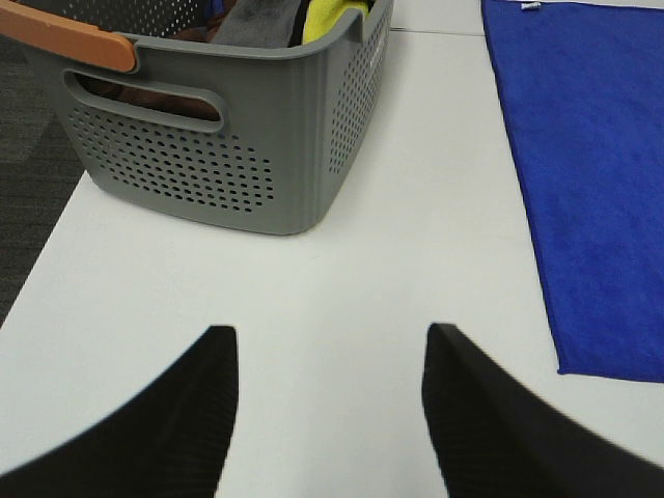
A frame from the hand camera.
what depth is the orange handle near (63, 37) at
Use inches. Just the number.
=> 13
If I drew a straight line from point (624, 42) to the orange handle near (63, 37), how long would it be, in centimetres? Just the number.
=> 62
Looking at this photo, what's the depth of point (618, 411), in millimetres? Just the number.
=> 365
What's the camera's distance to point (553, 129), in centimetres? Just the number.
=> 55
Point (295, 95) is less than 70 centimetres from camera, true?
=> Yep.
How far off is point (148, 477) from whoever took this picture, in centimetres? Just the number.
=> 6
